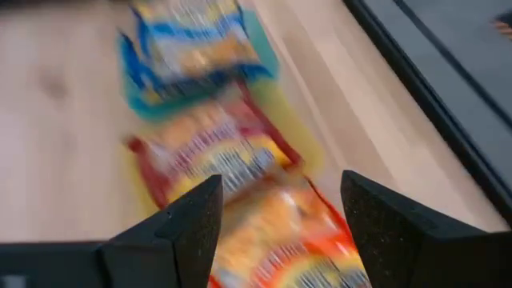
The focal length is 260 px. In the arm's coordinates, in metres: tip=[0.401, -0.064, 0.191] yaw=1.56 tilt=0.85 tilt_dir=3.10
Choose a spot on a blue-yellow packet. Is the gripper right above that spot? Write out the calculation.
Blue-yellow packet: at (192, 40)
Where the gripper would land: (264, 231)
Gap right in the picture: about -0.075 m
Gap up in the picture: about 0.189 m
Picture right, in the arm's axes = (cos(yaw), sin(yaw)) = (cos(1.56), sin(1.56)) = (0.011, 1.000)
Picture up, in the arm's axes = (-sin(yaw), cos(yaw)) = (-1.000, 0.011)
Move = gap right * picture right + gap up * picture up = -0.075 * (0.011, 1.000) + 0.189 * (-1.000, 0.011) = (-0.190, -0.073) m
Goal = tip + move = (0.401, -0.064) + (-0.190, -0.073) = (0.211, -0.137) m
Length of the move = sqrt((-0.190)^2 + (-0.073)^2) = 0.204 m
Lined up (within 0.02 m)? 0.204 >= 0.02, so no
